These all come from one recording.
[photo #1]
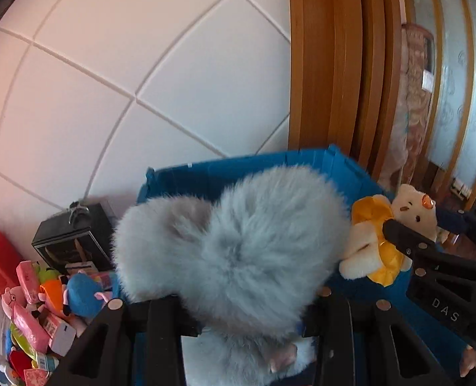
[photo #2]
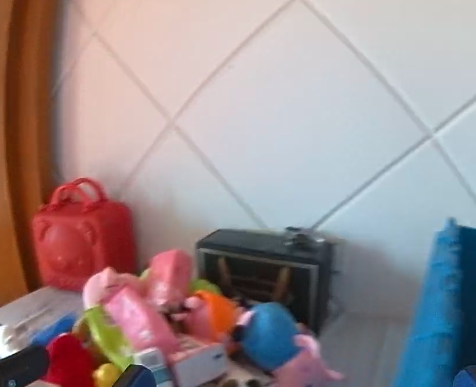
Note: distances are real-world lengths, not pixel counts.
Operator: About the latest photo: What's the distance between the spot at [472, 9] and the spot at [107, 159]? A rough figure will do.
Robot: The distance is about 0.97 meters.
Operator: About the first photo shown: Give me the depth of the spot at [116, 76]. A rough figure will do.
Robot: Around 0.39 meters.
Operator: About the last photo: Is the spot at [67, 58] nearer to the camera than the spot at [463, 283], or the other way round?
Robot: The spot at [463, 283] is in front.
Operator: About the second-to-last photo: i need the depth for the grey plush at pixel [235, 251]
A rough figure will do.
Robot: It's about 0.08 meters away.
